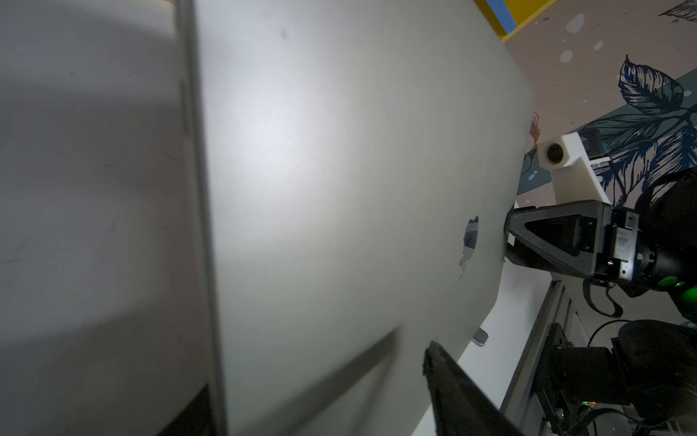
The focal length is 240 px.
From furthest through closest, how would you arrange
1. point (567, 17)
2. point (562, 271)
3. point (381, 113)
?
point (567, 17) → point (562, 271) → point (381, 113)

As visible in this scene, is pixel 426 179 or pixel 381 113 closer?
pixel 381 113

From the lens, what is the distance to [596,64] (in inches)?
20.99

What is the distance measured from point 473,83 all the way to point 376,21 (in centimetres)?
6.9

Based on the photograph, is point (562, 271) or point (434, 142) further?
point (562, 271)

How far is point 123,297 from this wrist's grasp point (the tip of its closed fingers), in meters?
0.093

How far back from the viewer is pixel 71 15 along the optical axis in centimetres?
12.4

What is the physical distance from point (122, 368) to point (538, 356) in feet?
1.513

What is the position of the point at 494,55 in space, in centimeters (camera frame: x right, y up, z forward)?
(7.4, 7.2, 11.9)

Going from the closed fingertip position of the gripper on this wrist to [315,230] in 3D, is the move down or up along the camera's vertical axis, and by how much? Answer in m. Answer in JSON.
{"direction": "up", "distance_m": 0.047}

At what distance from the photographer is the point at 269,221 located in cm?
4.9

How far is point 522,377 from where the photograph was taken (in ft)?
0.981

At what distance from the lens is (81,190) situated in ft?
0.339

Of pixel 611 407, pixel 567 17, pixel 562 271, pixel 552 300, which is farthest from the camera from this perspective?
pixel 567 17

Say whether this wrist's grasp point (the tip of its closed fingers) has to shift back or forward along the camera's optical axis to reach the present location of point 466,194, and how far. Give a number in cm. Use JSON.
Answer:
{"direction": "forward", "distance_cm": 2.9}

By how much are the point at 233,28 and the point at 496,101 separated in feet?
0.460

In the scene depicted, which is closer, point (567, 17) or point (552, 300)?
point (552, 300)

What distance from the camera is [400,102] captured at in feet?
0.227

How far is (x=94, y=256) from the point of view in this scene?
99 millimetres

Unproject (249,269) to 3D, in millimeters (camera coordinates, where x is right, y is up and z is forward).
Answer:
(-18, -10, 47)

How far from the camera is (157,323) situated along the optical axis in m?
0.105

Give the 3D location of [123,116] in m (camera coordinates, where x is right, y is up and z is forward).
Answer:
(-0.111, 0.045, 0.123)

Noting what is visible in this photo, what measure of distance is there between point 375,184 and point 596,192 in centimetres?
31.2

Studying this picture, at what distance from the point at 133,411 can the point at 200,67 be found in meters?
0.121

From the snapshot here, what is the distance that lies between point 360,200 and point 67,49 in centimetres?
16.3

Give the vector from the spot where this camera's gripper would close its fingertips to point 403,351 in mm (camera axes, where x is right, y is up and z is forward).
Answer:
(25, -4, 7)

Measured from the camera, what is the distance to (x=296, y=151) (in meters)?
0.049
